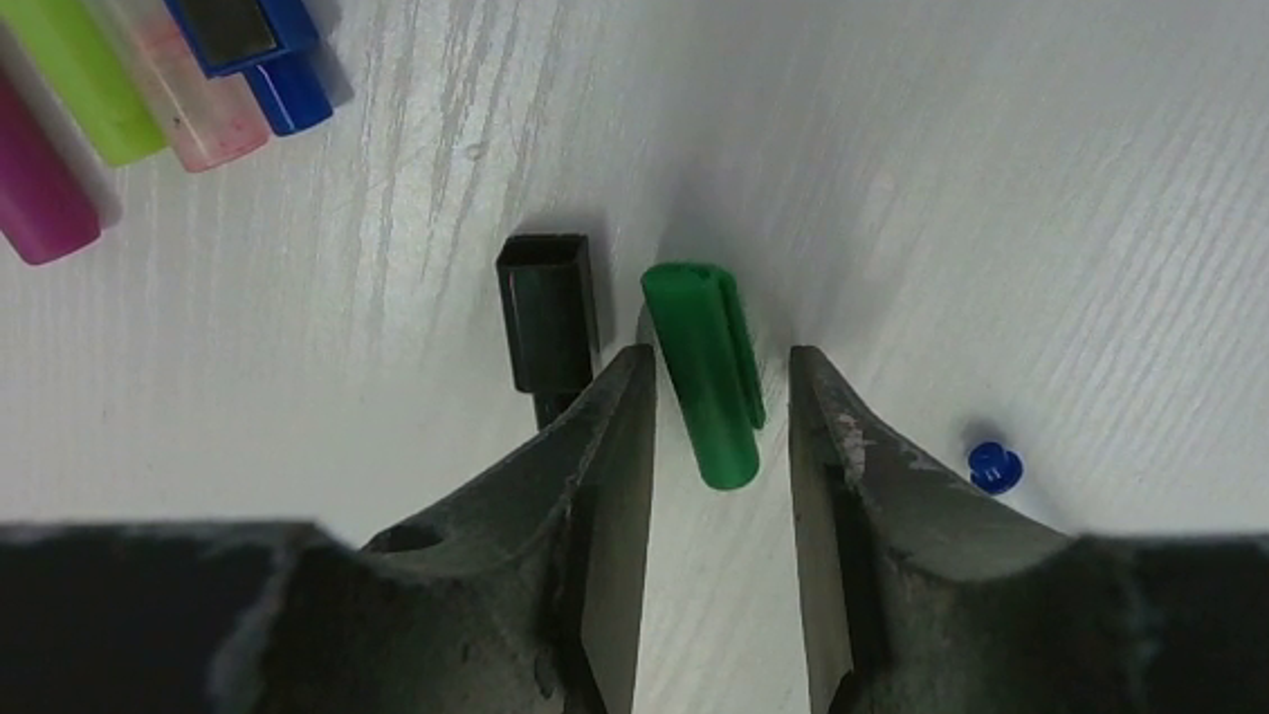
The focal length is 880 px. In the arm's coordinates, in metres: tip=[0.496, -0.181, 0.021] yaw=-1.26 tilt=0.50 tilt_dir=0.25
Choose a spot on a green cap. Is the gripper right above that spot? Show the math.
Green cap: at (701, 367)
Spot straight below the gripper: (718, 365)
Gap right in the picture ≈ -0.002 m
Gap up in the picture ≈ 0.003 m
Picture right, in the arm's axes = (cos(yaw), sin(yaw)) = (cos(-1.26), sin(-1.26)) = (0.306, -0.952)
Picture up, in the arm's axes = (-sin(yaw), cos(yaw)) = (0.952, 0.306)
Move = gap right * picture right + gap up * picture up = -0.002 * (0.306, -0.952) + 0.003 * (0.952, 0.306) = (0.002, 0.003) m
Goal = tip + move = (0.496, -0.181) + (0.002, 0.003) = (0.498, -0.178) m
Length of the move = sqrt(0.002^2 + 0.003^2) = 0.004 m
Lined up (within 0.02 m)? 0.004 < 0.02, so yes
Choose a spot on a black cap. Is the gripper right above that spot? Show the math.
Black cap: at (551, 308)
Spot straight below the gripper: (718, 365)
Gap right in the picture ≈ -0.026 m
Gap up in the picture ≈ 0.015 m
Picture right, in the arm's axes = (cos(yaw), sin(yaw)) = (cos(-1.26), sin(-1.26)) = (0.306, -0.952)
Picture up, in the arm's axes = (-sin(yaw), cos(yaw)) = (0.952, 0.306)
Move = gap right * picture right + gap up * picture up = -0.026 * (0.306, -0.952) + 0.015 * (0.952, 0.306) = (0.006, 0.029) m
Goal = tip + move = (0.496, -0.181) + (0.006, 0.029) = (0.502, -0.152) m
Length of the move = sqrt(0.006^2 + 0.029^2) = 0.030 m
Lined up (within 0.02 m)? 0.030 >= 0.02, so no
